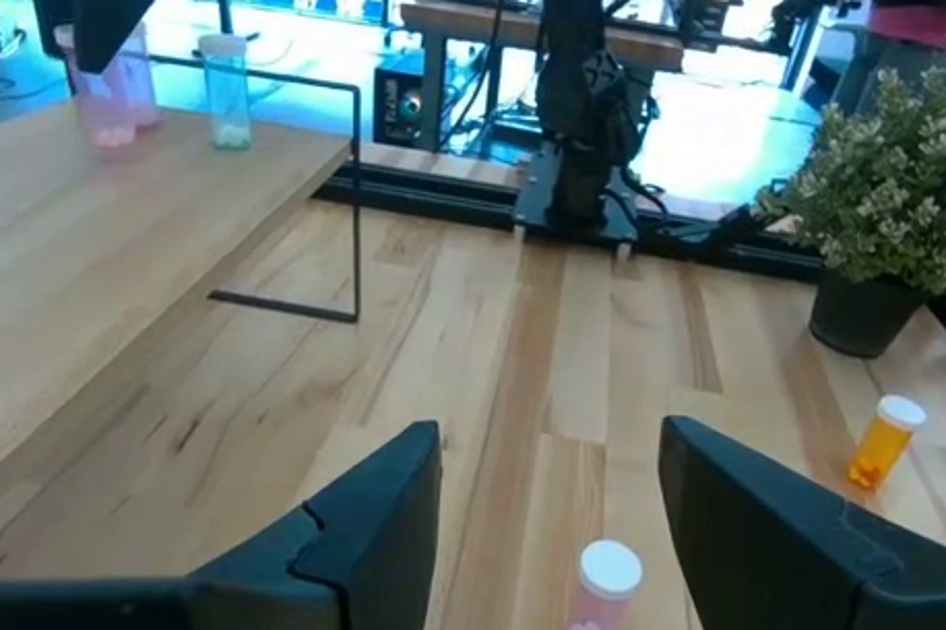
[INFO] three-part end effector move to the small pink bottle seen at column 608, row 562: right 0.041 m, down 0.137 m, forward 0.141 m
[INFO] TCP to the orange bottle seen at column 887, row 438 along tool axis: 0.272 m
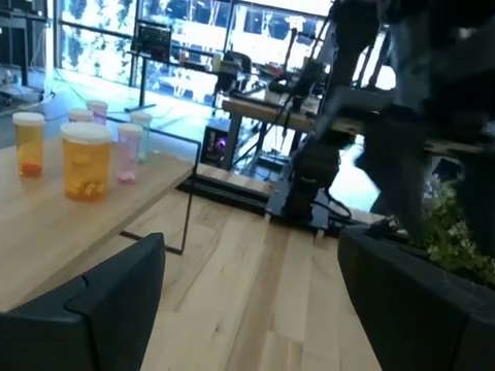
[INFO] three-part end effector move to the white cap seen at column 84, row 133: left 0.133 m, up 0.000 m, forward 0.199 m
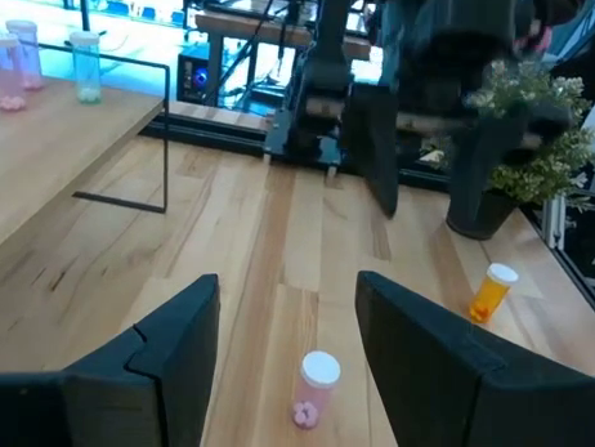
[INFO] three-part end effector move to the small pink bottle seen at column 320, row 365: right 0.039 m, down 0.139 m, forward 0.142 m
